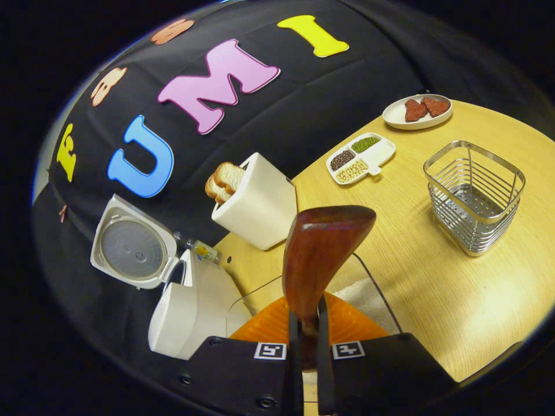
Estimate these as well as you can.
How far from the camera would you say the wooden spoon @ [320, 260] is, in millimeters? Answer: 74mm
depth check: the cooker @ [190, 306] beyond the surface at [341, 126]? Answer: No
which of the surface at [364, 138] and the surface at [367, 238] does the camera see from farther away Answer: The surface at [364, 138]
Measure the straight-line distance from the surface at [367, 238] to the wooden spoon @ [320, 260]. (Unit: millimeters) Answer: 236mm
